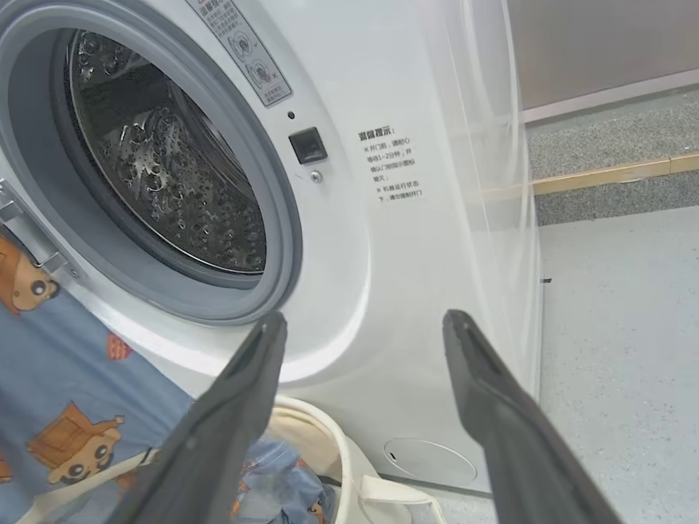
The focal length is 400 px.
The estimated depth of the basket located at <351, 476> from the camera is 0.361m.
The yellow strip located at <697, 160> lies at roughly 0.735m from the camera.
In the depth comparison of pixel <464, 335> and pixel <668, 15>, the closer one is pixel <464, 335>.
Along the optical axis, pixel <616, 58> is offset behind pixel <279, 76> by 0.683m.
